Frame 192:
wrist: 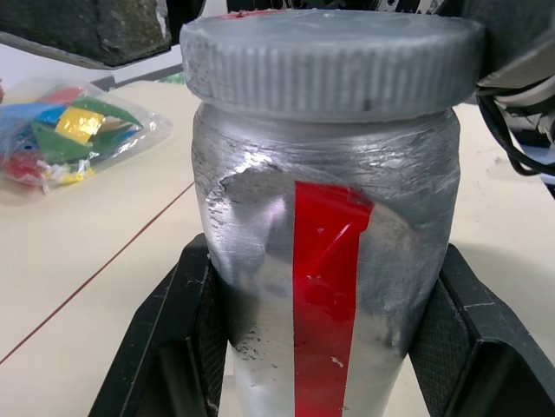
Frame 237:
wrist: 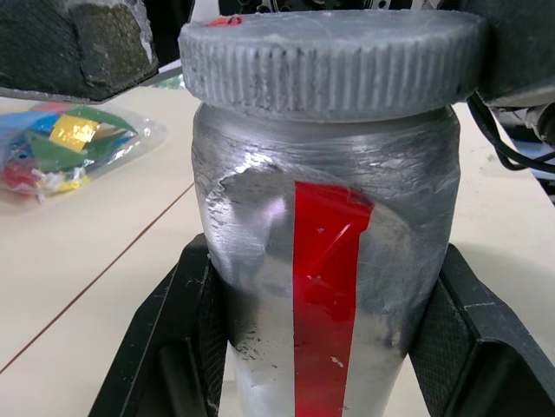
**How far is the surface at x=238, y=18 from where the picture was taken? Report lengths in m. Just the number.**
0.060

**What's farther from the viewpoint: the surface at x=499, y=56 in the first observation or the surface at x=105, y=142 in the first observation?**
surface at x=105, y=142 in the first observation

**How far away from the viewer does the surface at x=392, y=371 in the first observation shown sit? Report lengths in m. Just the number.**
0.077

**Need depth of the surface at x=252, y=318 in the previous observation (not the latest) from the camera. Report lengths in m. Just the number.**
0.069

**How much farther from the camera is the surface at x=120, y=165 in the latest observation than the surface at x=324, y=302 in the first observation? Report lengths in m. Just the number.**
0.331

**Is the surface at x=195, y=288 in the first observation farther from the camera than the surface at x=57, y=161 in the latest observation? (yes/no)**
No.

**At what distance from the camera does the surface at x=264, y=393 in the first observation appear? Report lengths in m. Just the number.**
0.080

